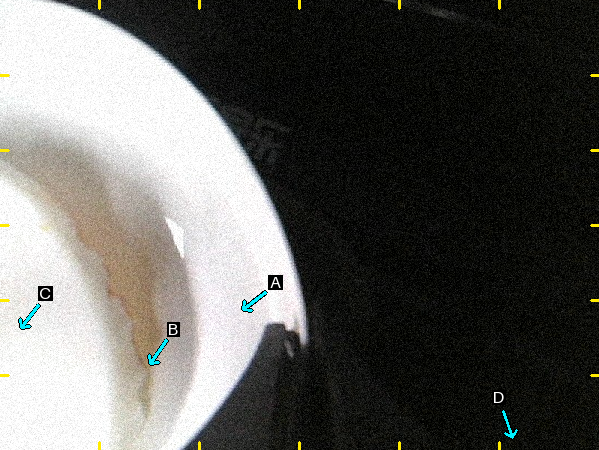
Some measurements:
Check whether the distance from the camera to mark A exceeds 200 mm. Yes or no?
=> no
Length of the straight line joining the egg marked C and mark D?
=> approx. 135 mm
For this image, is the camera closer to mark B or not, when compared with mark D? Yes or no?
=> yes
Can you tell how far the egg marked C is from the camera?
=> approx. 115 mm
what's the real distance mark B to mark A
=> approx. 26 mm
